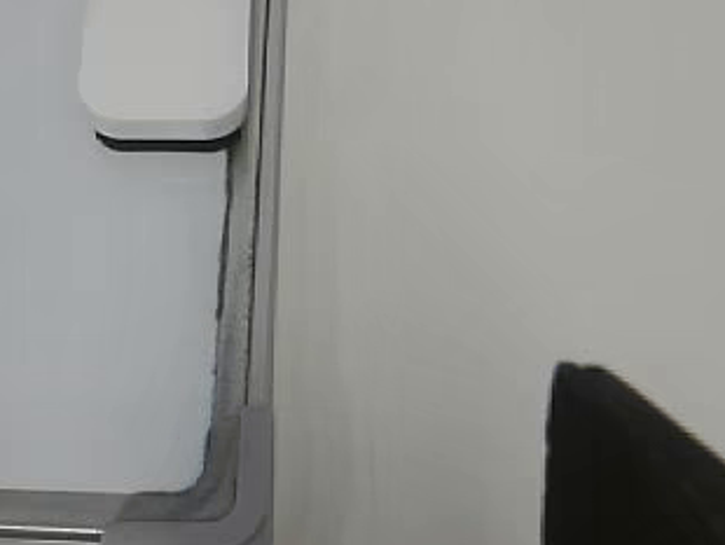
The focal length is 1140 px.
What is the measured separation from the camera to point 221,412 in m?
0.35

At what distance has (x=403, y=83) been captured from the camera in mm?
449

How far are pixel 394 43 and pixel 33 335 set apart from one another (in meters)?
0.19

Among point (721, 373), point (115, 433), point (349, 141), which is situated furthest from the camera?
point (349, 141)

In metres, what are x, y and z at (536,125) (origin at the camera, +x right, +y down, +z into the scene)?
(0.066, -0.056, 0.442)

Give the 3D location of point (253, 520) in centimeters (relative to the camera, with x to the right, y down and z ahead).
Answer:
(-3.1, 7.1, 33.1)

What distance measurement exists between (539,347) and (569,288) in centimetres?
2.7

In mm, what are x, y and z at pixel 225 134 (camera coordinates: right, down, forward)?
(-49, -49, 403)

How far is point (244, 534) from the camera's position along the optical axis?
32.8cm

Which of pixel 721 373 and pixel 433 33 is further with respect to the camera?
pixel 433 33

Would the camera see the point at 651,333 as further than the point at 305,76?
No

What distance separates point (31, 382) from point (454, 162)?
0.570 feet

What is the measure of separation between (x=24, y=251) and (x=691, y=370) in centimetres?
22.4

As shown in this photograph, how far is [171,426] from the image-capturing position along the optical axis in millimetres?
349

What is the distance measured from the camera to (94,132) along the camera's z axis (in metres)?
0.42

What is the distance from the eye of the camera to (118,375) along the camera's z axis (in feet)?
1.18

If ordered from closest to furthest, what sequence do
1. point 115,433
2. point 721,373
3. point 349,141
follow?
1. point 115,433
2. point 721,373
3. point 349,141

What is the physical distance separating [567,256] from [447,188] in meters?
0.05

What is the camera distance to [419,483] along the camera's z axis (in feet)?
1.17

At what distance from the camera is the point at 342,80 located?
448 mm

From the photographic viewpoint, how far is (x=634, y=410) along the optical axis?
11.1 cm

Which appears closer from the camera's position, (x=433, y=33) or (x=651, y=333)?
(x=651, y=333)

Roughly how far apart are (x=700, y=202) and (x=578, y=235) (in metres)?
0.05
